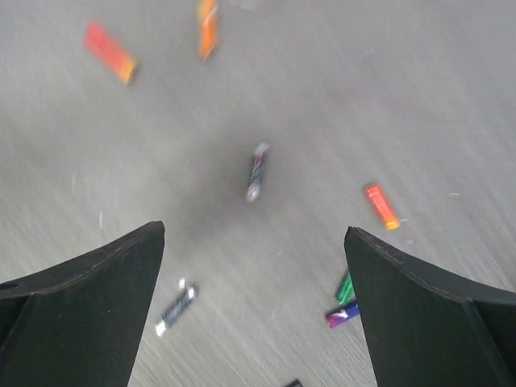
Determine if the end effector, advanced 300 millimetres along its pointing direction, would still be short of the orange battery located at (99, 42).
no

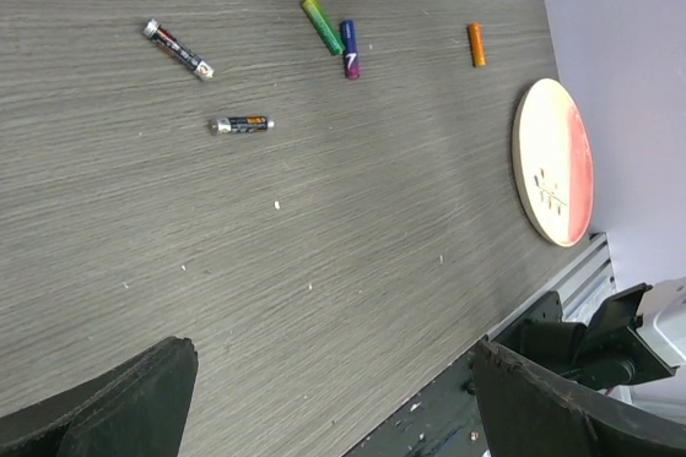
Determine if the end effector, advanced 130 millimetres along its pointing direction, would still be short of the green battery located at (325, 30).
yes

